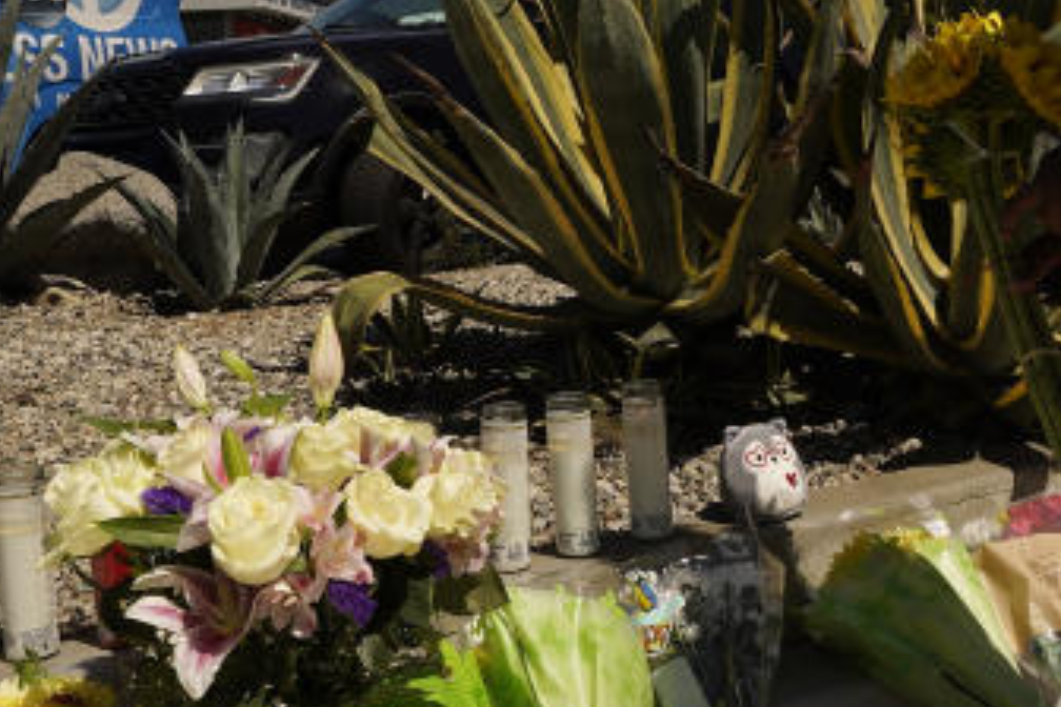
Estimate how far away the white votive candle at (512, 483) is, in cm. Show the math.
Endpoints: (503, 400), (511, 573)
True size ≈ 27.1 cm
Size in pixels = √((511 - 503)² + (573 - 400)²) = 173 px
Focal length ≈ 1440 px
Depth = focal length × true size / size in pixels = 1440 × 27.1 / 173 = 225.6 cm
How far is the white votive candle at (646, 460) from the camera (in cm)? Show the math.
Endpoints: (639, 380), (651, 542)
True size ≈ 27.3 cm
Size in pixels = √((651 - 639)² + (542 - 380)²) = 162 px
Depth = focal length × true size / size in pixels = 1440 × 27.3 / 162 = 242.7 cm
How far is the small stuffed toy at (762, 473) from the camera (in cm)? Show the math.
Endpoints: (763, 421), (763, 526)
True size ≈ 17.2 cm
Size in pixels = 526 - 421 = 105 px
Depth = focal length × true size / size in pixels = 1440 × 17.2 / 105 = 235.9 cm
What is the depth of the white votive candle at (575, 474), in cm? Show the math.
Endpoints: (566, 393), (578, 558)
True size ≈ 27.1 cm
Size in pixels = √((578 - 566)² + (558 - 393)²) = 165 px
Depth = focal length × true size / size in pixels = 1440 × 27.1 / 165 = 236.5 cm
